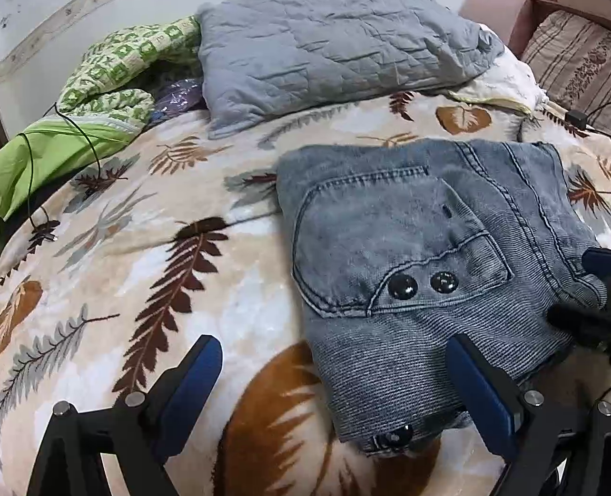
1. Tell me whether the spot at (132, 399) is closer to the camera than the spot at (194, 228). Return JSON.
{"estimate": true}
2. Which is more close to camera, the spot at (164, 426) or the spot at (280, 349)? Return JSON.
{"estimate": "spot at (164, 426)"}
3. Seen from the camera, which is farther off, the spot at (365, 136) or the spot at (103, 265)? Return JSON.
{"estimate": "spot at (365, 136)"}
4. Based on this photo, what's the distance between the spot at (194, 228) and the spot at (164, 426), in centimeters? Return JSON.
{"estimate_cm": 21.6}
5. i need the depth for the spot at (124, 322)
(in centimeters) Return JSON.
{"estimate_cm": 19.2}
